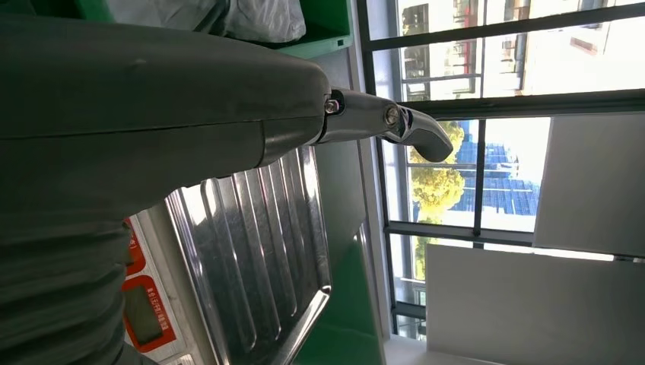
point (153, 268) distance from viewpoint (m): 0.233
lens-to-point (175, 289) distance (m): 0.246
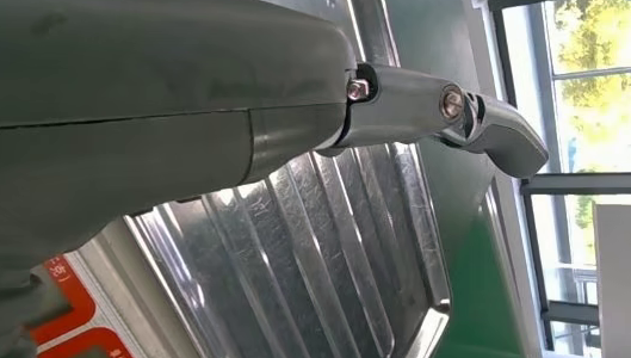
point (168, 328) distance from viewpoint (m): 0.204
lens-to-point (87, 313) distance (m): 0.188
